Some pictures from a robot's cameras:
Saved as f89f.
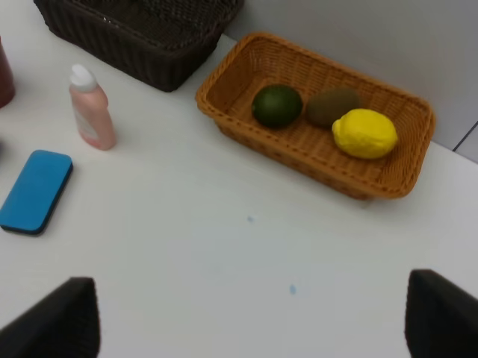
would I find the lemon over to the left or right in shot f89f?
right
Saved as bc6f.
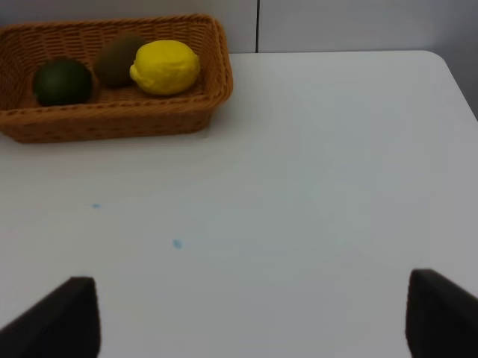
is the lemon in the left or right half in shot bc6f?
left
